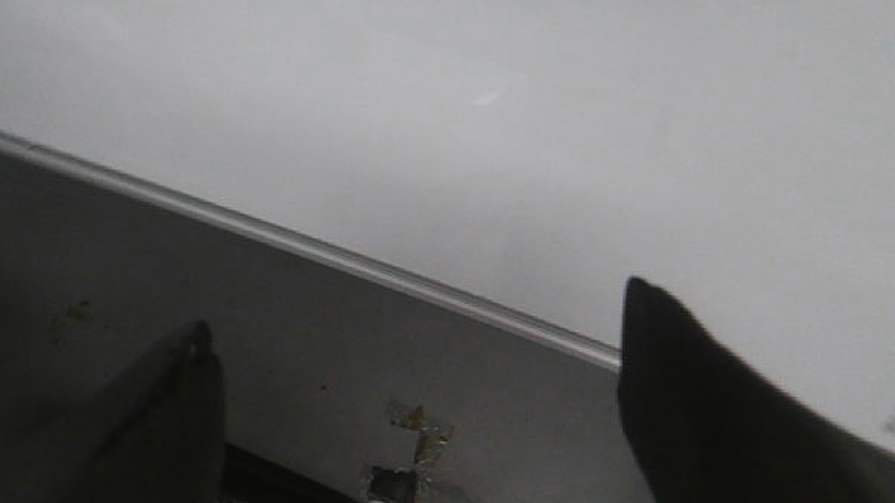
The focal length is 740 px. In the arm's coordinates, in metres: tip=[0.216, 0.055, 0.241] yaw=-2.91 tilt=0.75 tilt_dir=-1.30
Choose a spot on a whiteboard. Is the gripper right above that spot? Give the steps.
Whiteboard: pixel (530, 65)
Where the gripper would land: (456, 461)
Offset right in the image: about 0.040 m
Offset up in the image: about 0.150 m
Image right, in the arm's axes = (cos(yaw), sin(yaw)) = (cos(-2.91), sin(-2.91)) = (-0.973, -0.230)
Image up, in the arm's axes = (-sin(yaw), cos(yaw)) = (0.230, -0.973)
Move = offset right * image right + offset up * image up = 0.040 * (-0.973, -0.230) + 0.150 * (0.230, -0.973) = (-0.004, -0.155) m
Target = tip + move = (0.216, 0.055) + (-0.004, -0.155) = (0.212, -0.100) m
Length of the move = sqrt((-0.004)^2 + (-0.155)^2) = 0.155 m
Lined up (within 0.02 m)? 0.155 >= 0.02, so no
